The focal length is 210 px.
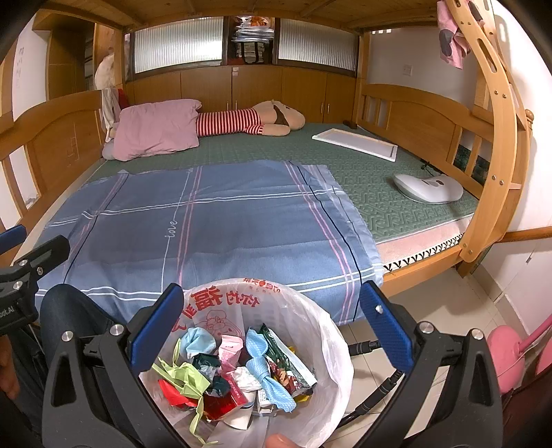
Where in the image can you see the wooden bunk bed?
[497, 145]

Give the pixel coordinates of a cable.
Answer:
(373,400)

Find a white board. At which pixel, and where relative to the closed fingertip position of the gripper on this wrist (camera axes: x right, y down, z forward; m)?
(355,143), offset (0.494, -0.518, 1.011)

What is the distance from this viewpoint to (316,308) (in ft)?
0.862

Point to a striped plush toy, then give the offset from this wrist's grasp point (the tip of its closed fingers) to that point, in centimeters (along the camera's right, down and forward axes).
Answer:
[251, 122], offset (-13.0, -64.4, 104.2)

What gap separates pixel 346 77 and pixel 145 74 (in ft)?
5.367

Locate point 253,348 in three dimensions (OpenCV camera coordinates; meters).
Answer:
(-0.034, 0.217, 0.325)

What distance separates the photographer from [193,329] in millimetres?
286

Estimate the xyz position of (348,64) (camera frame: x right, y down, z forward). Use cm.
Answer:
(65.6, -137.5, 136.8)

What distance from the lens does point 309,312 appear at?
0.263 m

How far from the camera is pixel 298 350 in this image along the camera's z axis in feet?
1.069

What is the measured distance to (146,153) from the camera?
0.900 metres

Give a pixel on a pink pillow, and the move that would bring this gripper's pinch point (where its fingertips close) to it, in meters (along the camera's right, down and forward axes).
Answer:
[155,129], offset (-0.624, -0.535, 0.788)

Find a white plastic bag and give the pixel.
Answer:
[321,345]

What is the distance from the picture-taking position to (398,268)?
0.428m

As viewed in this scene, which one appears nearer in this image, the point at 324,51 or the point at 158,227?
the point at 158,227

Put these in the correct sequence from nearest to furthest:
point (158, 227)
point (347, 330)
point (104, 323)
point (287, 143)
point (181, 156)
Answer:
1. point (104, 323)
2. point (158, 227)
3. point (347, 330)
4. point (181, 156)
5. point (287, 143)

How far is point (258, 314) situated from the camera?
32.9 cm

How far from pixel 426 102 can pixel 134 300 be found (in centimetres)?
157.0

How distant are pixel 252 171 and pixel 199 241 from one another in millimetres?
379

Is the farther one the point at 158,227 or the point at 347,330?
the point at 347,330

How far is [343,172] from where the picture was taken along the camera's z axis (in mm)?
783

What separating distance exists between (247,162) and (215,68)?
40.34 inches
